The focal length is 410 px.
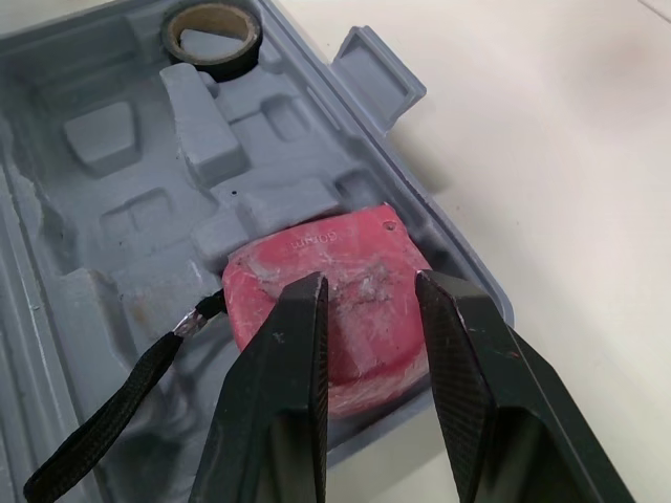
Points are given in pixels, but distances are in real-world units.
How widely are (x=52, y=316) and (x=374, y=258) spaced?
0.095 metres

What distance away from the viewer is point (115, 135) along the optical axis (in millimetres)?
154

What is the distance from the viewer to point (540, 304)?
0.134 metres

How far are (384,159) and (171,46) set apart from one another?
10.5 centimetres

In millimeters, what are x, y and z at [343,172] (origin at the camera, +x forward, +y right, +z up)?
(144, 2, 28)

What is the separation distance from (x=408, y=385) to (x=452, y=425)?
4.0cm

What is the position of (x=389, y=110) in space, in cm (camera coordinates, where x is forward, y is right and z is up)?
(14.3, 1.8, 4.9)

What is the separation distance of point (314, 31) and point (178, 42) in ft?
0.196

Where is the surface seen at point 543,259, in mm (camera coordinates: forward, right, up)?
(142, 71, -3)

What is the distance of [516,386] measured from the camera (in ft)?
0.199

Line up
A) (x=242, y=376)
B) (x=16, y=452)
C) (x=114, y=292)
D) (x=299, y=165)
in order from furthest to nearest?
(x=299, y=165)
(x=114, y=292)
(x=16, y=452)
(x=242, y=376)

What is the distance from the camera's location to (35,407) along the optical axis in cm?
10.5

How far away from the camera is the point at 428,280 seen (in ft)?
0.303

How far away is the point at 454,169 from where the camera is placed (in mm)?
157

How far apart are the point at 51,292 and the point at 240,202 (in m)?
0.063

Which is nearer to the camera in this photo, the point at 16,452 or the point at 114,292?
the point at 16,452

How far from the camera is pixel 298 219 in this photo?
132 millimetres

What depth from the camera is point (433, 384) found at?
0.087 metres

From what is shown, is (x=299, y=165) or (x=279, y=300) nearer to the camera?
(x=279, y=300)

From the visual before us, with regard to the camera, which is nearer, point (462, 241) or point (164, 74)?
point (462, 241)

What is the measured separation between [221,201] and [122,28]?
0.335 ft

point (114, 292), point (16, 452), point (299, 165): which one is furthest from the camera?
point (299, 165)

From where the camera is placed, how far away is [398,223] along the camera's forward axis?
0.418ft
